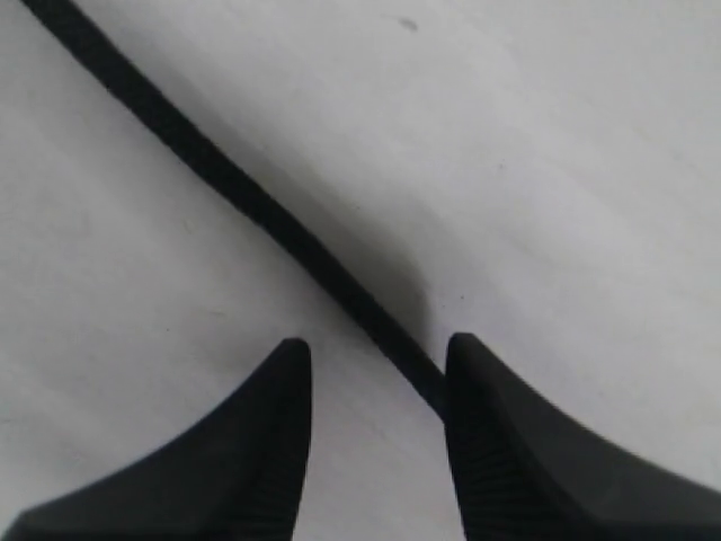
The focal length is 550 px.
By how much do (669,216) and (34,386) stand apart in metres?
0.156

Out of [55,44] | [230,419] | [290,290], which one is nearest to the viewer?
[230,419]

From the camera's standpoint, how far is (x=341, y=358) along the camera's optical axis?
0.448 feet

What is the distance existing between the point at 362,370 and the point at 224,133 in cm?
6.5

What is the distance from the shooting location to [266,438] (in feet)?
0.251

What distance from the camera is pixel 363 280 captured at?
5.19 inches

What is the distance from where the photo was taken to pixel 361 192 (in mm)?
126

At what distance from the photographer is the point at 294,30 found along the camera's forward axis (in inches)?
4.52

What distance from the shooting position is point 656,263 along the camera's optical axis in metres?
0.142

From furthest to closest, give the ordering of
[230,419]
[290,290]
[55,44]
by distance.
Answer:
[290,290], [55,44], [230,419]

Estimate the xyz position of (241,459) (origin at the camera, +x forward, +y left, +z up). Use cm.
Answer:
(7.0, 1.5, -2.6)

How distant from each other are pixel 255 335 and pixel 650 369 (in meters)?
0.106

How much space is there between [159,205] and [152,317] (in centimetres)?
2.6

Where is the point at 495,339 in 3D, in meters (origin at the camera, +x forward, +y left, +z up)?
(0.142, -0.035, -0.023)

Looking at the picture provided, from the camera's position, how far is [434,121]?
0.406 ft

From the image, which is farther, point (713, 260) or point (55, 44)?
point (713, 260)

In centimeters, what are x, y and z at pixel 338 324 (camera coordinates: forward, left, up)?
(13.4, 0.5, -1.8)

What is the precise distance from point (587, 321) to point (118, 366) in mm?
116

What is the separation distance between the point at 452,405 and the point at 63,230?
0.089 metres

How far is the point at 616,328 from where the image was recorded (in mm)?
146

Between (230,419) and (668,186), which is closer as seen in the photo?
(230,419)

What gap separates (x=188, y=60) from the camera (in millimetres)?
113

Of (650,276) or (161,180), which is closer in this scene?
(161,180)
